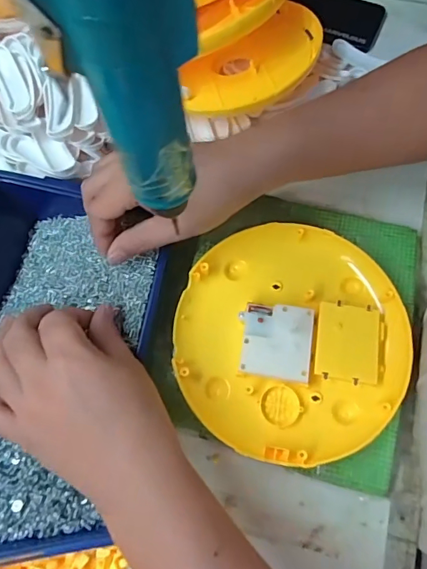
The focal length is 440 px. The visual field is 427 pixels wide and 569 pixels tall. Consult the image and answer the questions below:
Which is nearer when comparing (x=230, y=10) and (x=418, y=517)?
(x=418, y=517)

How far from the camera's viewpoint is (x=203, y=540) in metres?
0.26

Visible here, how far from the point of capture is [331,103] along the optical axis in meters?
0.32

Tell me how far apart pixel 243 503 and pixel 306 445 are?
0.236 feet

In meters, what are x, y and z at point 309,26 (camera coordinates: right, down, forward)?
(0.102, -0.276, 0.444)

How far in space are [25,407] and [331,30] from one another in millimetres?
486

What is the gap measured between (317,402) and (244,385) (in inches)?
2.32

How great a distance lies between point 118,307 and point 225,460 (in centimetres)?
15.0

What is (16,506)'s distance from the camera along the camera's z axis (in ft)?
1.11

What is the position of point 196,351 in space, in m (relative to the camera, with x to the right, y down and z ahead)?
(-0.014, 0.053, 0.376)

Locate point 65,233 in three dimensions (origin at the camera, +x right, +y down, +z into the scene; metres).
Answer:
(-0.137, -0.049, 0.407)

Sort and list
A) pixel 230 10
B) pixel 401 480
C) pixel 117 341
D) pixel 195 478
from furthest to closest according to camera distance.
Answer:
1. pixel 230 10
2. pixel 401 480
3. pixel 117 341
4. pixel 195 478

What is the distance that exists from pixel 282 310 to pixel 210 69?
0.927ft

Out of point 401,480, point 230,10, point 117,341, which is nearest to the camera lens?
point 117,341

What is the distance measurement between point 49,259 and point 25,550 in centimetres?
21.8

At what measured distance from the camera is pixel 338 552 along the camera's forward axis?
1.175 ft

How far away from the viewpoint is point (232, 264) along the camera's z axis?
0.40 metres

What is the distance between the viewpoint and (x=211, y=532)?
262 millimetres

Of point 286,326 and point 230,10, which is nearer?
point 286,326

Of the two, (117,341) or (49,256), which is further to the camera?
(49,256)

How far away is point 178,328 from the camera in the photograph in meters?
0.38

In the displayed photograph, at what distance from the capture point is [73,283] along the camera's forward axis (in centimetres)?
38.1

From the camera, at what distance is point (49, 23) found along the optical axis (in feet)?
0.39
